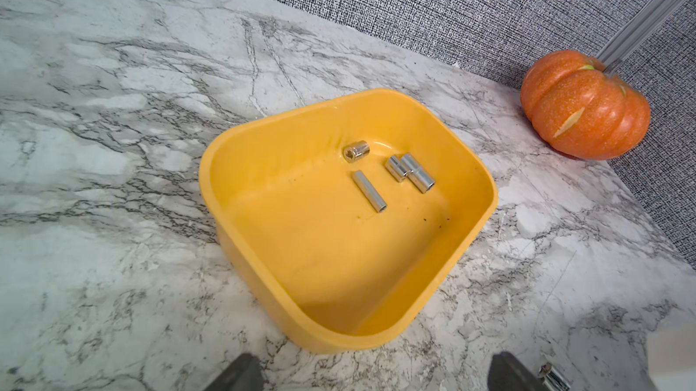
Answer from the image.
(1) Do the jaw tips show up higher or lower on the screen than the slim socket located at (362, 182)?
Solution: Lower.
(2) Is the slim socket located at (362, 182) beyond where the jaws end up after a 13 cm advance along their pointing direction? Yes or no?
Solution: Yes.
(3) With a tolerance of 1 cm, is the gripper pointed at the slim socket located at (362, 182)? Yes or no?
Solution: No.
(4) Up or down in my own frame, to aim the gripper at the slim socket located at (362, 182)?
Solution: Down.
